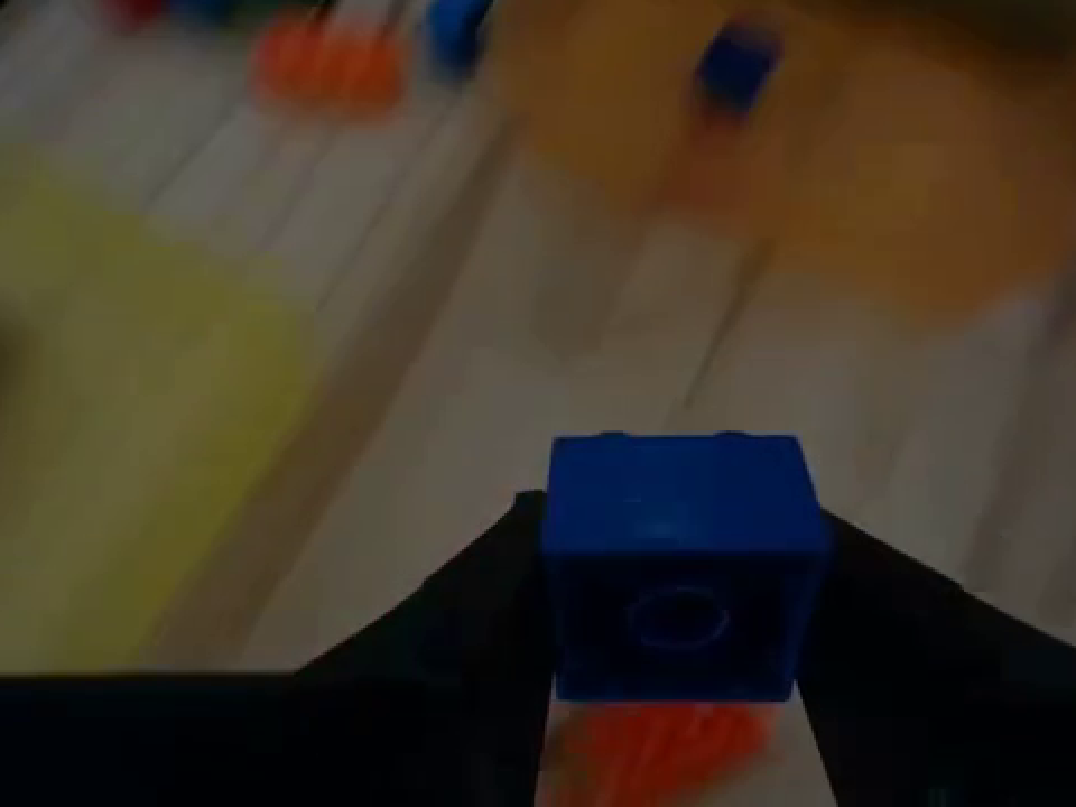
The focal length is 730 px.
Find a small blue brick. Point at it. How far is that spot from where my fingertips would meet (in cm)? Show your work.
Where the fingertips would meet: pixel (677, 536), depth ≈ 11.0 cm
Small blue brick: pixel (687, 530), depth ≈ 8.1 cm
Ahead = object depth - fingertip depth = 8.1 - 11.0 = -2.9 cm
Right of the fingertips ≈ -0.2 cm
Down from the fingertips ≈ -0.6 cm
Straight-line distance = sqrt(ahead^2 + right^2 + down^2) = sqrt((-2.9)^2 + (-0.2)^2 + (-0.6)^2) = 3.0 cm
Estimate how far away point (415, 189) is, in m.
0.341
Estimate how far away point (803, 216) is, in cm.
35.0
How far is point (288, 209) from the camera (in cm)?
33.2
